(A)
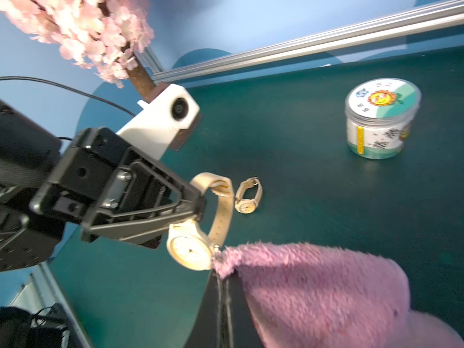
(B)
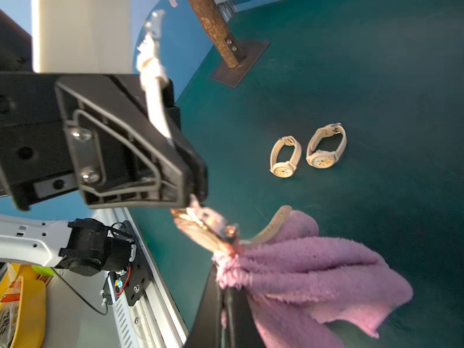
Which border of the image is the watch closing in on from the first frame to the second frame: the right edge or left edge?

right edge

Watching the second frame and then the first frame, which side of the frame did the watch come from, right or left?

right

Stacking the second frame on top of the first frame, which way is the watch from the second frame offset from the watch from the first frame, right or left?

right

